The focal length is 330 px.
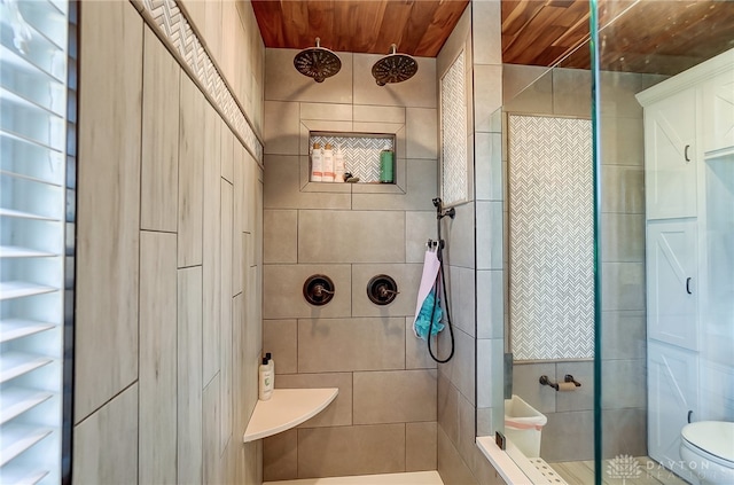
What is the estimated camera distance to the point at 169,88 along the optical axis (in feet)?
2.53

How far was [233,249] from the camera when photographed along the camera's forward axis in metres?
1.37

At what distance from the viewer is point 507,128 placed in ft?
5.47

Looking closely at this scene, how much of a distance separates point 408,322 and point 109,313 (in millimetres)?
1805

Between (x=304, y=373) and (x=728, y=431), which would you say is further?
(x=304, y=373)

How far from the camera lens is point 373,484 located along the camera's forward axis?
206cm

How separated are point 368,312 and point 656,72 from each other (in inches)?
73.2

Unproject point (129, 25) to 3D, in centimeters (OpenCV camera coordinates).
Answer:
(-43, -39, 60)

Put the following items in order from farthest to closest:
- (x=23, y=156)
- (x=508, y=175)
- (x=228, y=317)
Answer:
(x=508, y=175), (x=228, y=317), (x=23, y=156)

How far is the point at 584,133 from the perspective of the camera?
1.42 m

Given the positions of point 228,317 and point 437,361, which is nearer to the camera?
point 228,317

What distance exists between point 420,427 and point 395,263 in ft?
3.55

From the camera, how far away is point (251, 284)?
1.73 meters

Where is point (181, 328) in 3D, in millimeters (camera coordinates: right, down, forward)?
(-477, 222, 853)

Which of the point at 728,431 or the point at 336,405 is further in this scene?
the point at 336,405

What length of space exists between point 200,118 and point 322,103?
1.30 m

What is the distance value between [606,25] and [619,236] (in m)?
0.78

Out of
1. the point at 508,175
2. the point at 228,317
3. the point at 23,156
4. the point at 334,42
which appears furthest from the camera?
the point at 334,42

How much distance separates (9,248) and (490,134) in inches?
69.7

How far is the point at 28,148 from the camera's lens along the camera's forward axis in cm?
42

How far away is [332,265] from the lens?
6.97ft

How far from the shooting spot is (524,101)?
1605 mm

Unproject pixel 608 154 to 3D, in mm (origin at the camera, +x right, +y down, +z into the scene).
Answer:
(938, -343, 1285)
